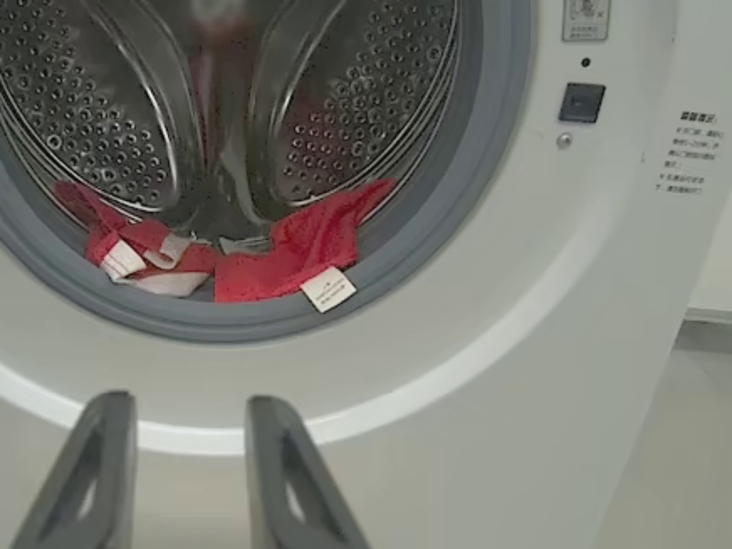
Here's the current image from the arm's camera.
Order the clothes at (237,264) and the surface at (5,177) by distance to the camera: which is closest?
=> surface at (5,177)
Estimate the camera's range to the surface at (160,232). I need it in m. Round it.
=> 0.54
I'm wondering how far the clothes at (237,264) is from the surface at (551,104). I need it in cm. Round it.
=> 21
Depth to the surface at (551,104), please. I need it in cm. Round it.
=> 50
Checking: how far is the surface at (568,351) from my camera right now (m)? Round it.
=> 0.56
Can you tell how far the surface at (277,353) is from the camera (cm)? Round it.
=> 54
